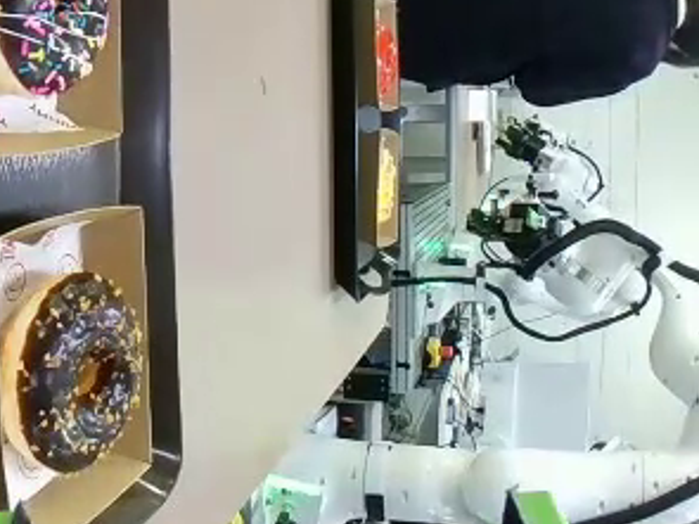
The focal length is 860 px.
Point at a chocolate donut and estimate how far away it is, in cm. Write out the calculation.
Location: (81, 373)
Endpoints: (79, 273), (79, 470)
Apparent size = 470 - 273 = 197 px
Actual size ~ 9.2 cm
Distance = focal length * actual size / apparent size = 860 * 9.2 / 197 = 40.2 cm
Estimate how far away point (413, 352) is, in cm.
270.7
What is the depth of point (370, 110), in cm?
98.4
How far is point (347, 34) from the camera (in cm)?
95.5
